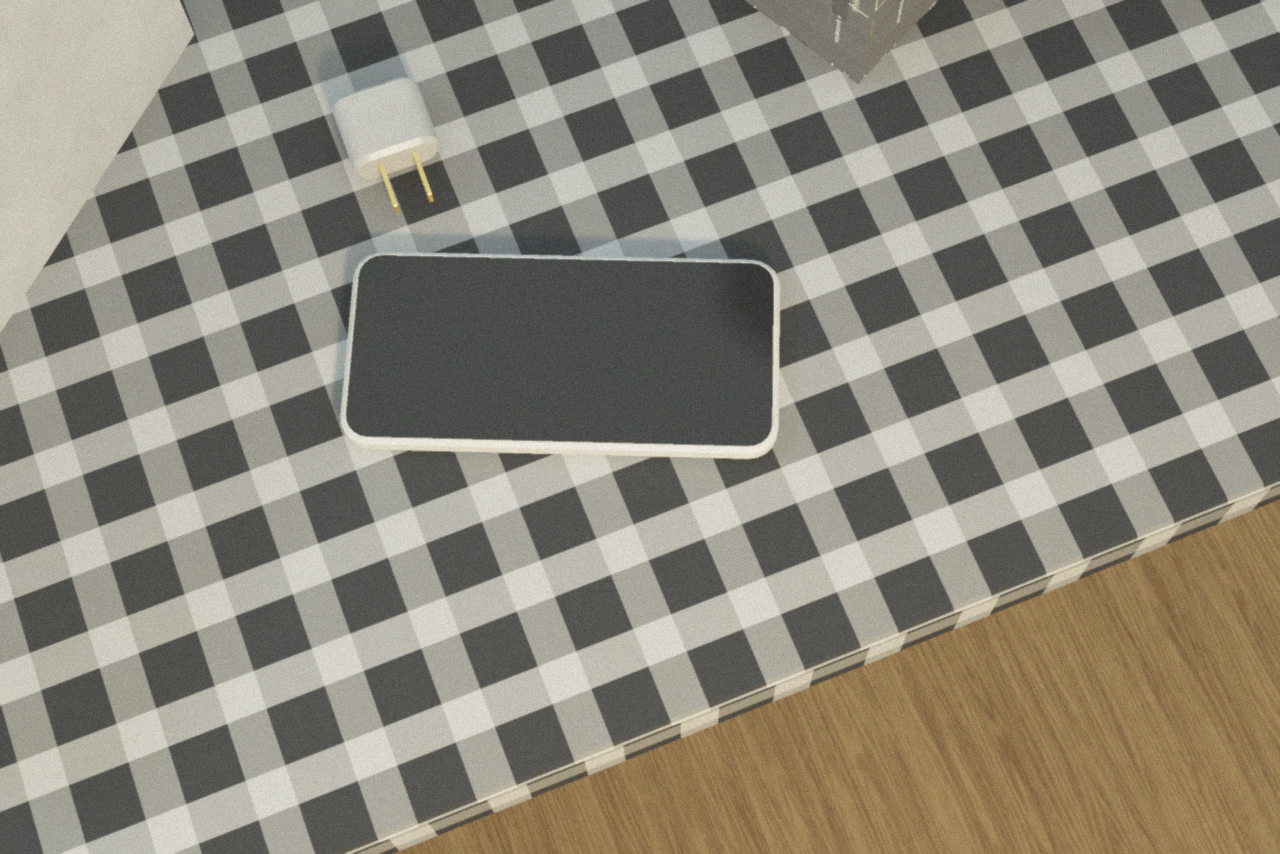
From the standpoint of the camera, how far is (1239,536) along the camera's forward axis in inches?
58.28

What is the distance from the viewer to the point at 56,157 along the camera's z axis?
0.69 meters

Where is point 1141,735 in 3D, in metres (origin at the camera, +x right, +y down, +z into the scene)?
(0.360, 0.222, 1.430)

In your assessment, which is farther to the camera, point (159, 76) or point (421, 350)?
point (159, 76)

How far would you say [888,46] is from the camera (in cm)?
72.7

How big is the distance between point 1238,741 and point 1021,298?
0.83 m

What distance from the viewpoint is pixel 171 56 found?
733mm

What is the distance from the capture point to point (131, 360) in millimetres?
696

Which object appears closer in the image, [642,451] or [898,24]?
[642,451]

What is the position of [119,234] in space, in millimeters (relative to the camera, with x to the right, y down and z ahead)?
(-187, -69, 714)

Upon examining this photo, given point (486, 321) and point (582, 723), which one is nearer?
point (582, 723)

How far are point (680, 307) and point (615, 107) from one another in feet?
0.29

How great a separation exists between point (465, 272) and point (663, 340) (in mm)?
74

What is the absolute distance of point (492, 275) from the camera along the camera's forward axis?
69.6 cm

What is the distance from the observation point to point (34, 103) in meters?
0.66

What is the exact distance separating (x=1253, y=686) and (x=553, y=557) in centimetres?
91.7

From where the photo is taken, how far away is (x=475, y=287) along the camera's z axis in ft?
2.28
